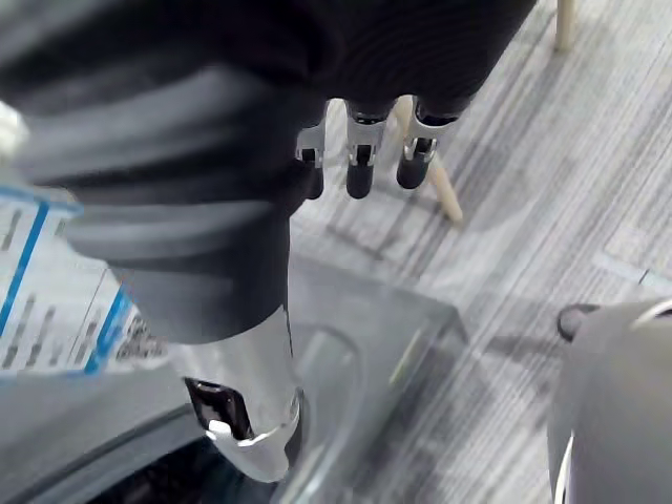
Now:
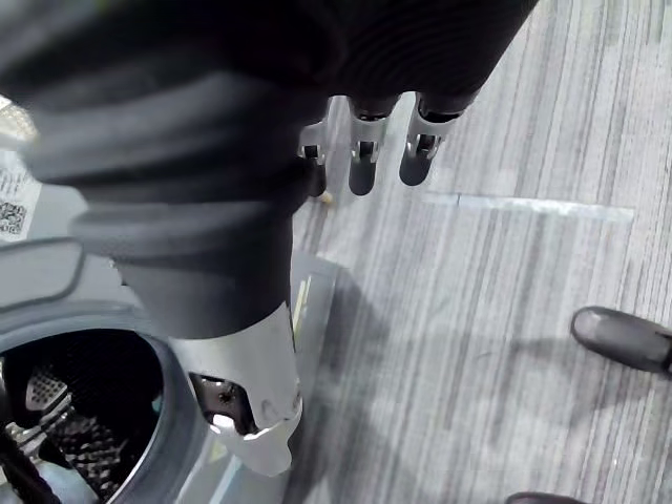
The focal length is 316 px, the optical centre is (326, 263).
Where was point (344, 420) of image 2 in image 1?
[407, 475]
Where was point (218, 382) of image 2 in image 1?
on the gripper
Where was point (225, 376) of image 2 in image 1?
on the gripper
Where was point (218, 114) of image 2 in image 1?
on the gripper
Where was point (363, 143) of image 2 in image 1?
on the gripper
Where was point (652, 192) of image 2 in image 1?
out of view
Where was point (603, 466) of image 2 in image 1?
out of view
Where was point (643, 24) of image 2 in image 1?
out of view
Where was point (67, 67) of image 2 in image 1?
on the gripper
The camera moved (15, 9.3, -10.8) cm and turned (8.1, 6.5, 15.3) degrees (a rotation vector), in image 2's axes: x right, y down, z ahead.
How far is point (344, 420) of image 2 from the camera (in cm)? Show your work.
Match in image 1: (407, 475)
Lens distortion: small
Without the rotation = (407, 475) rotated by (-8.1, -6.5, -15.3) degrees = (439, 510)
Parallax in x = 439 - 344 = 95 px
Pixels from centre = 439 - 326 = 113 px
Depth = (focal length * move right - pixels from centre * move ahead) / parallax = (316 * 15 - 113 * (-10.8)) / 95 = (4740 - (-1220.4)) / 95 = 5960.4 / 95 = 62.7 cm
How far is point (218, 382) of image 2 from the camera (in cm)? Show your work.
Match in image 1: it moves with the camera, so can't triangulate
Estimated depth ≈ 6.1 cm
